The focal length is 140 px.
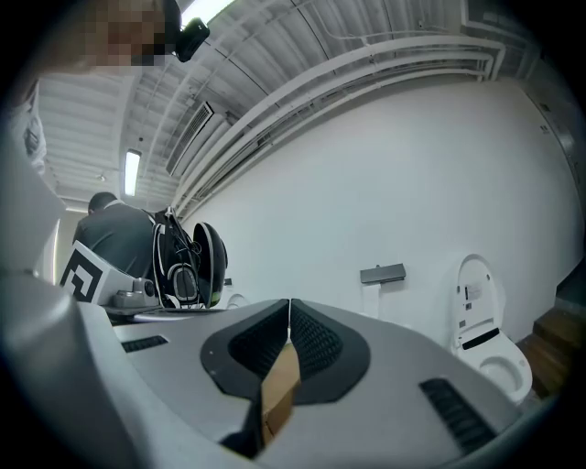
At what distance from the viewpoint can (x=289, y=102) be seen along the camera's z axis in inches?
39.91

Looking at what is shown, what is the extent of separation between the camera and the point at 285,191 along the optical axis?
4.438 ft

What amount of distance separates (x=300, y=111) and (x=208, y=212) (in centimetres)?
210.2

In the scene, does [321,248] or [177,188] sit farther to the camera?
[177,188]

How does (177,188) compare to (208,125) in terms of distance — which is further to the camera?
(177,188)

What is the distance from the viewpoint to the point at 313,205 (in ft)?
3.828

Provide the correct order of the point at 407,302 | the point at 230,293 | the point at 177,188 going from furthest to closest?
the point at 177,188 → the point at 230,293 → the point at 407,302

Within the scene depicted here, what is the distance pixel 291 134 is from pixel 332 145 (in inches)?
22.96

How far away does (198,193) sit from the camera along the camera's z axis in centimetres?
216.1

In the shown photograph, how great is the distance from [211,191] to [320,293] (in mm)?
2217

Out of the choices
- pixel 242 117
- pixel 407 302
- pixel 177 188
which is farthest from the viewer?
pixel 177 188

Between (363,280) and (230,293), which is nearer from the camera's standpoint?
(363,280)

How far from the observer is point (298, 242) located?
1.199m

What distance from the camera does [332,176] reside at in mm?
1103

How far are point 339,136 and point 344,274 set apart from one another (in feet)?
3.998

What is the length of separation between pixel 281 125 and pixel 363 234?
146.4cm

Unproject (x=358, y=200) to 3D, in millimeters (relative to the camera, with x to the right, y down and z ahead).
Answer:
(491, -234, 973)

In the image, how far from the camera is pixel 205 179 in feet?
5.746

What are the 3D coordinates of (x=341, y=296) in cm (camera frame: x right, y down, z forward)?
(36.3, 48.7, 94.6)

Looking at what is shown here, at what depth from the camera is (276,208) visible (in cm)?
138.1

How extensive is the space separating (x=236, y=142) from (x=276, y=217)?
3.172 feet

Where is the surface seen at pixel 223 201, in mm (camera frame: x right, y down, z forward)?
(-1056, -444, 1953)

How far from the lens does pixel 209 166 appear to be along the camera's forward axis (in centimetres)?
163.4
